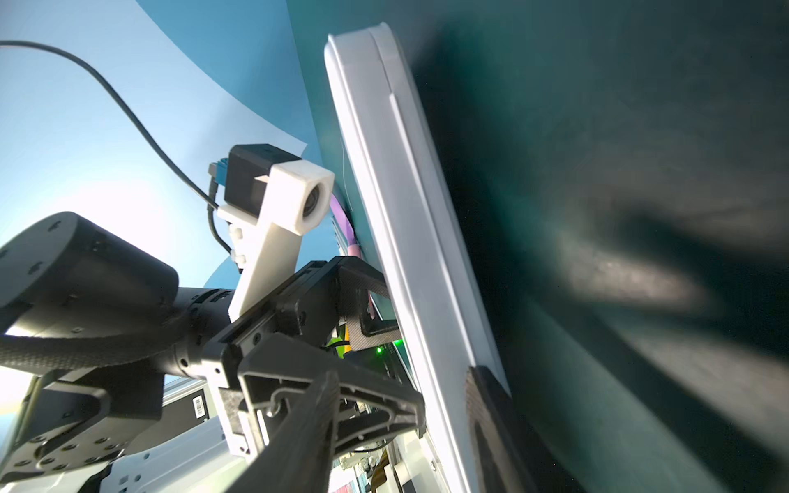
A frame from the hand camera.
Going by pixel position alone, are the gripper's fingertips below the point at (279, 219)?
Yes.
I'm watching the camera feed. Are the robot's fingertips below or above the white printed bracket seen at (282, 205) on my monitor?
The robot's fingertips appear below the white printed bracket seen at (282, 205) in the camera image.
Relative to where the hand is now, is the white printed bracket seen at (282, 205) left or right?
I'd say left.
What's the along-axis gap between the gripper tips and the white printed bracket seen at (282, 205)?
About 0.07 m along the axis.
